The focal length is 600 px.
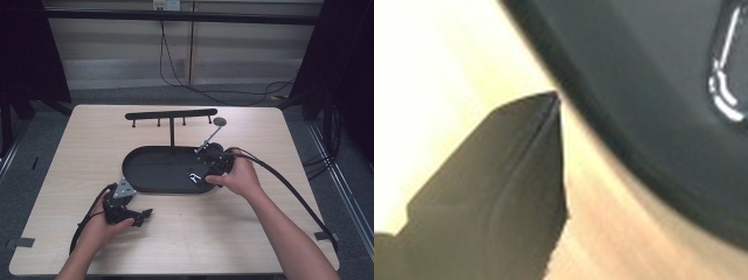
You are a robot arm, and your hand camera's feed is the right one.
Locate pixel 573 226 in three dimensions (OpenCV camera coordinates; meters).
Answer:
(0.004, 0.022, 0.161)

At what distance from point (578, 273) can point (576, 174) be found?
0.026m

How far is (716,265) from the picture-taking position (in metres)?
0.152

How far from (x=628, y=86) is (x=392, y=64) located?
0.065 metres

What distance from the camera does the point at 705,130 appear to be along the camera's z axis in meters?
0.152

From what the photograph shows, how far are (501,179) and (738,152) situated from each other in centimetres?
8.9

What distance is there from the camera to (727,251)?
151mm

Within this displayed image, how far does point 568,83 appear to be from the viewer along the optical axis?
16.2 centimetres

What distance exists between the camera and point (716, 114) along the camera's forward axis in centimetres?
15.1

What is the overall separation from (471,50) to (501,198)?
3.91 inches

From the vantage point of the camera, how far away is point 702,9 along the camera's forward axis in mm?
152

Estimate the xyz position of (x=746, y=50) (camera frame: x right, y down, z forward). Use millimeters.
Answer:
(48, -23, 149)

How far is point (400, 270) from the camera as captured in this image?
70 mm

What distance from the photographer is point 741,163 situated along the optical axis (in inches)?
5.90

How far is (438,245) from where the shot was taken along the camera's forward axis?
0.240 ft

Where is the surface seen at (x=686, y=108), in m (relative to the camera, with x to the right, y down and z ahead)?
(0.033, -0.008, 0.153)

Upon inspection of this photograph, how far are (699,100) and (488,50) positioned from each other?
5.9 centimetres
